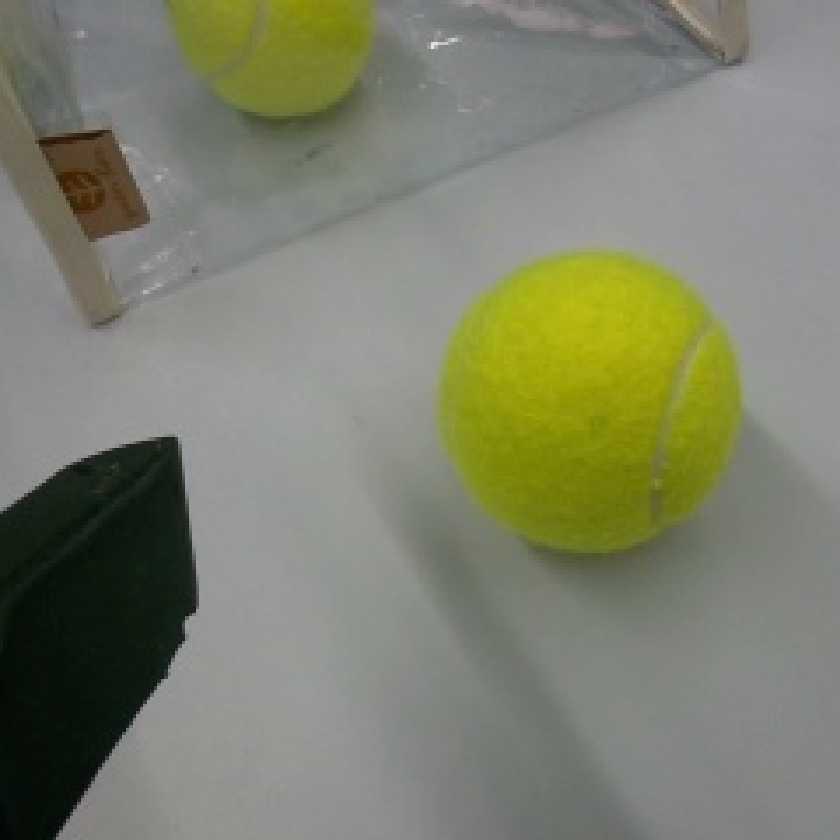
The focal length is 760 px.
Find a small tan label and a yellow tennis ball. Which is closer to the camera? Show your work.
Small tan label: pixel (85, 162), depth ≈ 19.3 cm
Yellow tennis ball: pixel (593, 404), depth ≈ 14.0 cm
Comparison: 14.0 < 19.3
Closer to the camera: yellow tennis ball
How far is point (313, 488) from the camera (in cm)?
19.9
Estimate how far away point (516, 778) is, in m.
0.163
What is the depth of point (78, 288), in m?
0.215
